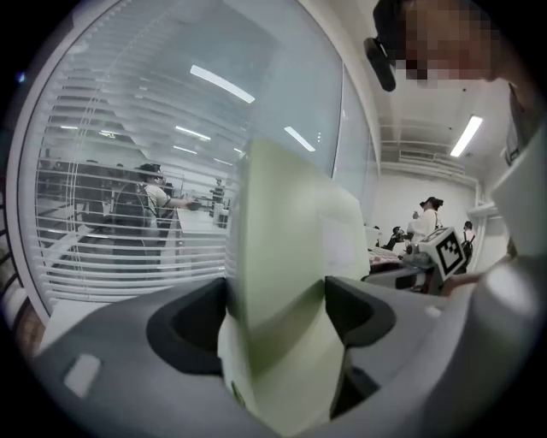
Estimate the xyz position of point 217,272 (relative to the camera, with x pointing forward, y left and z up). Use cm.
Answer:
(35.4, 16.7, -17.1)

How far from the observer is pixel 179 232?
275mm

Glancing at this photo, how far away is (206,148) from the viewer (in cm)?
27.8

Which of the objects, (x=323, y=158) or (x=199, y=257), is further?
(x=323, y=158)

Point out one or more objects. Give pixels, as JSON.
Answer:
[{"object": "glass wall", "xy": [149, 200]}, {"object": "box", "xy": [278, 257]}]

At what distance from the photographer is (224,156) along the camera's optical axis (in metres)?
0.315

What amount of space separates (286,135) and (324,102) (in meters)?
0.409

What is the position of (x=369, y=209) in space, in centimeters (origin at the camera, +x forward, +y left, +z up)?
(223.9, -195.7, 14.3)

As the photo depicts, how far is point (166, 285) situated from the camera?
247 mm

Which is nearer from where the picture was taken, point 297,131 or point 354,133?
point 297,131

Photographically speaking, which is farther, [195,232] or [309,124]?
[309,124]

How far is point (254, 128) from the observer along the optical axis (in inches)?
13.71

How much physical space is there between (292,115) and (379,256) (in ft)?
4.749

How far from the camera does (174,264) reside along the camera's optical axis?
10.72 inches

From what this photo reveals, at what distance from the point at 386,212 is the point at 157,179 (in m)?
4.178

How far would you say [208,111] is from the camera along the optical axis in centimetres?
25.1

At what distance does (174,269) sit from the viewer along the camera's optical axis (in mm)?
271

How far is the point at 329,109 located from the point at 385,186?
3.579 m
